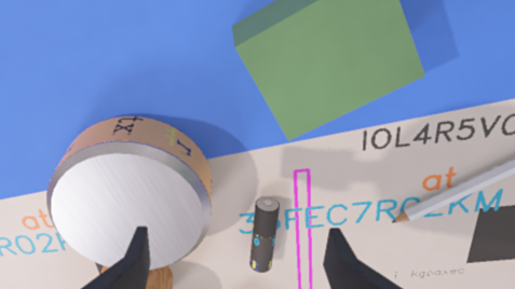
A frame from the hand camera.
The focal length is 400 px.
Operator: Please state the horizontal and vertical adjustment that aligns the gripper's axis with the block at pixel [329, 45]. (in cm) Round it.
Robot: 4 cm to the right / 7 cm up
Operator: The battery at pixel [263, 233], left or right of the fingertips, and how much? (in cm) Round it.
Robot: 2 cm to the right
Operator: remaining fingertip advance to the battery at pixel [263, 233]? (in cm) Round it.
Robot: ~6 cm
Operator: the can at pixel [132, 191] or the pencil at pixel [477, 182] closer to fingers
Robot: The can
